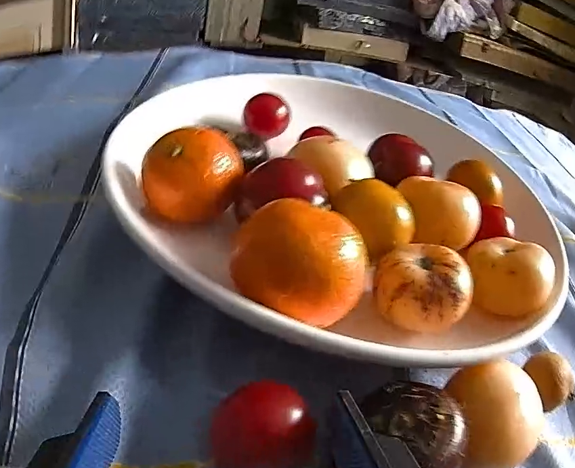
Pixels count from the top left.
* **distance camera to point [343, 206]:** 7 inches
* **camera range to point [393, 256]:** 6 inches
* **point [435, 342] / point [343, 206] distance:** 3 inches
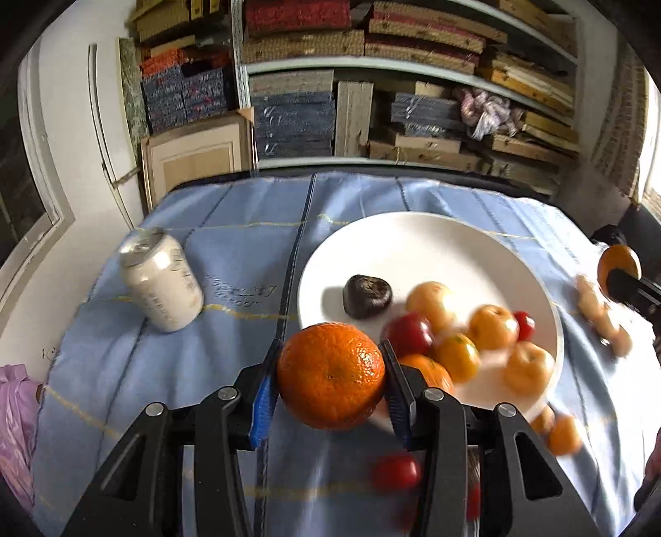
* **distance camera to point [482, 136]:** 36 inches
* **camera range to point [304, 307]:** 8 inches
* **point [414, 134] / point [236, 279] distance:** 46 inches
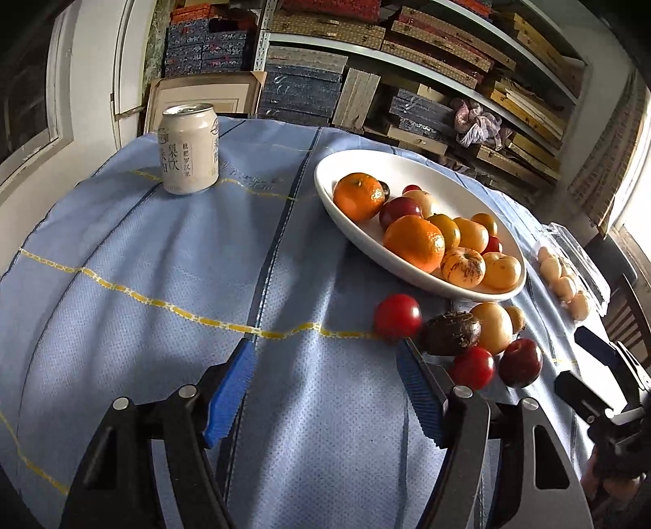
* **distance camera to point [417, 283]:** 7 inches
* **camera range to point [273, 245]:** 8 inches
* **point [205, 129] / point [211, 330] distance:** 7 inches
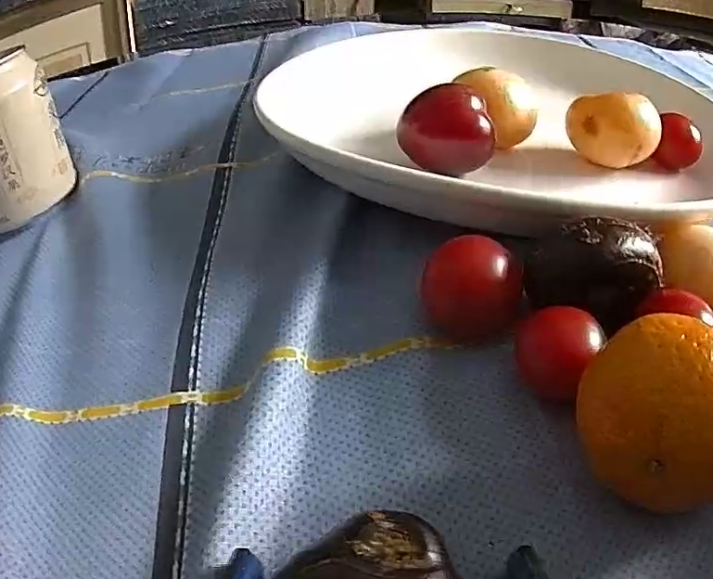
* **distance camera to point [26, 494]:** 5 inches
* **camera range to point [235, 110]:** 14 inches
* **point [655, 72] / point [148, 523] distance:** 15 inches
